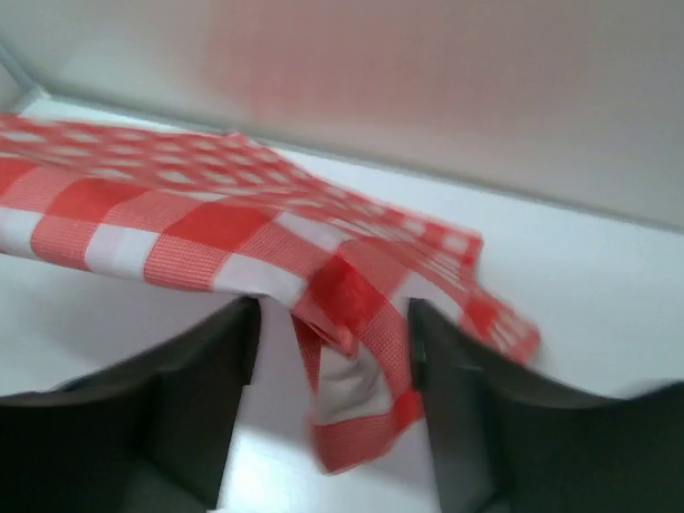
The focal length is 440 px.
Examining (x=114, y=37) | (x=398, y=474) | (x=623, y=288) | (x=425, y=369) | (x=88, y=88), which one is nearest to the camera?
(x=425, y=369)

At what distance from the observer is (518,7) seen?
38.7 centimetres

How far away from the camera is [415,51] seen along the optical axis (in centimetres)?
46.4

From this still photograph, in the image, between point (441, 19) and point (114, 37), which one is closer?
point (441, 19)

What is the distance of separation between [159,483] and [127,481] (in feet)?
0.03

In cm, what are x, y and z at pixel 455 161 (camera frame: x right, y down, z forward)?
(15.2, -12.7, 58.0)

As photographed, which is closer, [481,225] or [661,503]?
[661,503]

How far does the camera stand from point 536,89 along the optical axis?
0.45 metres

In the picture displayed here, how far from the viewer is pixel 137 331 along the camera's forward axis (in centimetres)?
51.3

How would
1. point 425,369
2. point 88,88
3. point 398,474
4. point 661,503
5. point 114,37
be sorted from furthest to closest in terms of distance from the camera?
point 88,88 > point 114,37 > point 398,474 > point 425,369 > point 661,503

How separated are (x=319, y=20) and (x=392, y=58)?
0.09 m

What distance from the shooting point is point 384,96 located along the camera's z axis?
533 millimetres

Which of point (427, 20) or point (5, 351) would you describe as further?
point (5, 351)

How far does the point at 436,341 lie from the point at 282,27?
49.7 cm

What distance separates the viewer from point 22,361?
50.7 cm

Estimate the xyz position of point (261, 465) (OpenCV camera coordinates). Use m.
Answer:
(-0.077, 0.200, 0.420)

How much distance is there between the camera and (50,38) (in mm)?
677

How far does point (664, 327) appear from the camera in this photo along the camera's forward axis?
1.536 feet

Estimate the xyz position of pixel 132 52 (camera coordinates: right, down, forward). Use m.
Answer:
(-0.307, -0.298, 0.635)

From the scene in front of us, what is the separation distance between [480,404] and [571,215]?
0.56m

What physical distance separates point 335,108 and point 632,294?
0.43 m

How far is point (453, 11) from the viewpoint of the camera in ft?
1.35

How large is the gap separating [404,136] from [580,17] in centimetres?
24.4
